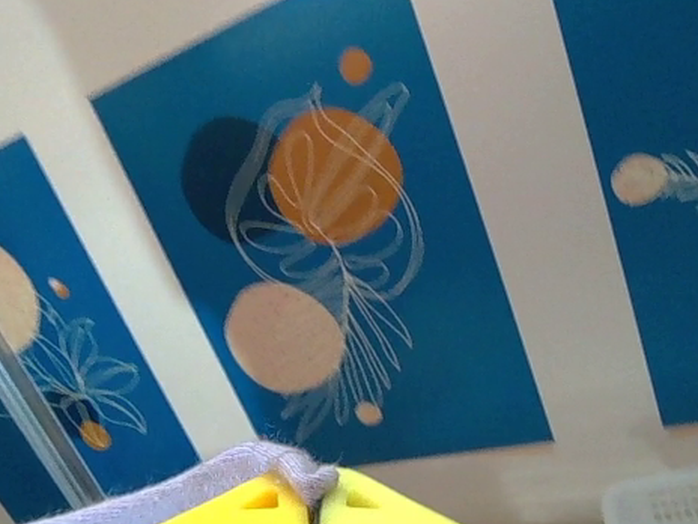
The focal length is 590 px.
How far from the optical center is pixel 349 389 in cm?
80.7

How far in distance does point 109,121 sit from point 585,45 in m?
0.55

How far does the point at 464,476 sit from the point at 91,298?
0.60 m

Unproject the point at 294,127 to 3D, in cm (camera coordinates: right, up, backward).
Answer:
(-6.4, 15.5, -68.8)

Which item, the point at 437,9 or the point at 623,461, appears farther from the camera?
the point at 623,461

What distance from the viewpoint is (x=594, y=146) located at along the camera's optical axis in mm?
620

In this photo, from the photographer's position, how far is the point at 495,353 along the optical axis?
73.2 cm

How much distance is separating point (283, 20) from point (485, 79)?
0.22 metres

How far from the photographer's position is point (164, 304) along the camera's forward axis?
2.732 feet

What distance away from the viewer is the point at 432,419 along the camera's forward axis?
31.16 inches

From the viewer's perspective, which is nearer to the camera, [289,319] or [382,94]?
[382,94]

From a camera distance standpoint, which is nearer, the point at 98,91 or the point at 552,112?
the point at 552,112

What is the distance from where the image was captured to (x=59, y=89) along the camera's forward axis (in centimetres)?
74.3

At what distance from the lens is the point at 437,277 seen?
71.4 centimetres

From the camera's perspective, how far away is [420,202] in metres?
0.69

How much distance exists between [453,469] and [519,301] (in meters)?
0.27

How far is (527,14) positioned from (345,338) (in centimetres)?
42.4

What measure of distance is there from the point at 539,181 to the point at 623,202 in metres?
0.09

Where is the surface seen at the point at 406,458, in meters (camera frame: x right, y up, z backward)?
(0.081, -0.276, -0.826)

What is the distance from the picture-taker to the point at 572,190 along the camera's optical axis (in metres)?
0.64

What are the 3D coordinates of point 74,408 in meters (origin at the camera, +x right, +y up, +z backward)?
(-0.468, -0.250, -0.965)
